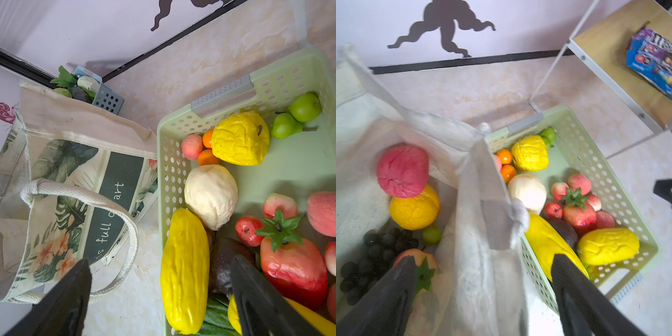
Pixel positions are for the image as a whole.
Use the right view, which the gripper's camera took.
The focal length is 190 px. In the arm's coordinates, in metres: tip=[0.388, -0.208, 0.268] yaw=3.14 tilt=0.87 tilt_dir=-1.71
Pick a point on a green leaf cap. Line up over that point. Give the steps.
Green leaf cap: pixel (424, 276)
Where the gripper would land: (466, 257)
Error right in the picture: about -0.046 m
Error up in the picture: about -0.027 m
Picture right, in the arm's axes = (cos(yaw), sin(yaw)) = (cos(3.14), sin(3.14)) = (-1.000, 0.002)
Picture up, in the arm's axes = (-sin(yaw), cos(yaw)) = (-0.002, -1.000)
Move = error right * picture right + error up * picture up = -0.046 * (-1.000, 0.002) + (-0.027) * (-0.002, -1.000) = (0.046, 0.027) m
Target = tip + move = (0.388, -0.208) + (0.046, 0.027) = (0.434, -0.181) m
Distance to move = sqrt(0.046^2 + 0.027^2) = 0.053 m
Lined up before moving (within 0.02 m)? 0.053 >= 0.02, so no
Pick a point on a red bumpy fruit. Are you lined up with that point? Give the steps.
Red bumpy fruit: pixel (403, 171)
Where the gripper would land: (466, 257)
Error right in the picture: about -0.076 m
Error up in the picture: about 0.088 m
Picture right, in the arm's axes = (cos(yaw), sin(yaw)) = (cos(3.14), sin(3.14)) = (-1.000, 0.002)
Picture up, in the arm's axes = (-sin(yaw), cos(yaw)) = (-0.002, -1.000)
Move = error right * picture right + error up * picture up = -0.076 * (-1.000, 0.002) + 0.088 * (-0.002, -1.000) = (0.076, -0.088) m
Target = tip + move = (0.388, -0.208) + (0.076, -0.088) = (0.464, -0.296) m
Distance to move = sqrt(0.076^2 + (-0.088)^2) = 0.116 m
Lined up (within 0.02 m)? 0.116 >= 0.02, so no
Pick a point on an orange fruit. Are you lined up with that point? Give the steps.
Orange fruit: pixel (414, 207)
Where the gripper would land: (466, 257)
Error right in the picture: about -0.068 m
Error up in the picture: about 0.056 m
Picture right, in the arm's axes = (cos(yaw), sin(yaw)) = (cos(3.14), sin(3.14)) = (-1.000, 0.002)
Picture up, in the arm's axes = (-sin(yaw), cos(yaw)) = (-0.002, -1.000)
Move = error right * picture right + error up * picture up = -0.068 * (-1.000, 0.002) + 0.056 * (-0.002, -1.000) = (0.068, -0.056) m
Target = tip + move = (0.388, -0.208) + (0.068, -0.056) = (0.456, -0.264) m
Distance to move = sqrt(0.068^2 + (-0.056)^2) = 0.088 m
Lined up (within 0.02 m)? 0.088 >= 0.02, so no
